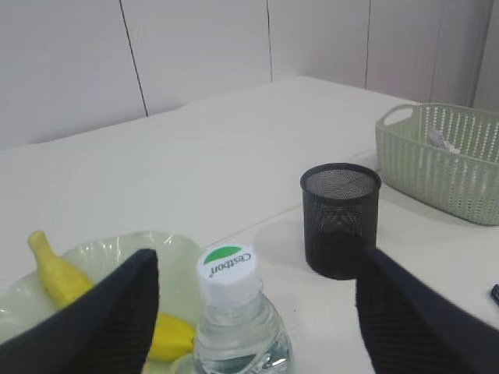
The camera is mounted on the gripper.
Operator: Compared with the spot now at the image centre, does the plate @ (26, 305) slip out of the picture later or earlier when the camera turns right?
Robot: earlier
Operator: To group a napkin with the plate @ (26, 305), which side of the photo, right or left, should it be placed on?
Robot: left
